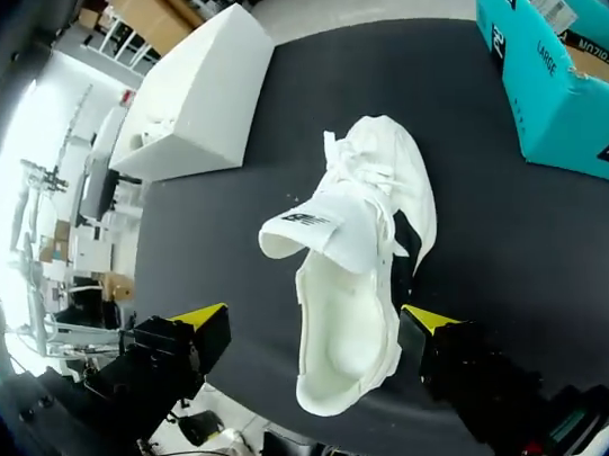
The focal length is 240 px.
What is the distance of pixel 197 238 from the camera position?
40.9 centimetres

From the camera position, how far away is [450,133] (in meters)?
0.228

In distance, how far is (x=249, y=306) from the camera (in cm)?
32.9

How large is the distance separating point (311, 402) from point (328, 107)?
0.355m

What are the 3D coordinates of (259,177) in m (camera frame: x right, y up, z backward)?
(-0.069, 0.077, -0.355)

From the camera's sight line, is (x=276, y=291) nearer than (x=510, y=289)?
No

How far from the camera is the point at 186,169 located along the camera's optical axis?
41.4cm

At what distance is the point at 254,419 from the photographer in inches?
45.41

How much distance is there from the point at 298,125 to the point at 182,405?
225.8 cm

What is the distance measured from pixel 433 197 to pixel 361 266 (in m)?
0.162

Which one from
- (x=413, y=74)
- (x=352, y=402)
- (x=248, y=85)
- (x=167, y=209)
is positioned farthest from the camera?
(x=167, y=209)

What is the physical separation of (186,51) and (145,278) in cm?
56.2

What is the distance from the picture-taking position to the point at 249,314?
1.075 feet

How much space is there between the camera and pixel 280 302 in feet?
1.000

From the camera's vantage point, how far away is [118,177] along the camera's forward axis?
3.549ft

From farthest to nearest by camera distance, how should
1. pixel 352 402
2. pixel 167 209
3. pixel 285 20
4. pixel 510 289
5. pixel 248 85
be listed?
pixel 285 20, pixel 167 209, pixel 248 85, pixel 510 289, pixel 352 402

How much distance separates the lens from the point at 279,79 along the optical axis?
0.377 m

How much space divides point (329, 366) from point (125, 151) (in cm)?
65.4

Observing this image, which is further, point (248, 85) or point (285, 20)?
point (285, 20)

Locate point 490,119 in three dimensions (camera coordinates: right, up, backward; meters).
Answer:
(0.225, 0.132, -0.203)

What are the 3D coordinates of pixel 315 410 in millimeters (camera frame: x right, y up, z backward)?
(7, -141, -144)

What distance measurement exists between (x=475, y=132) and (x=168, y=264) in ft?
1.924

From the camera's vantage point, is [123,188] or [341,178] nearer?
[341,178]
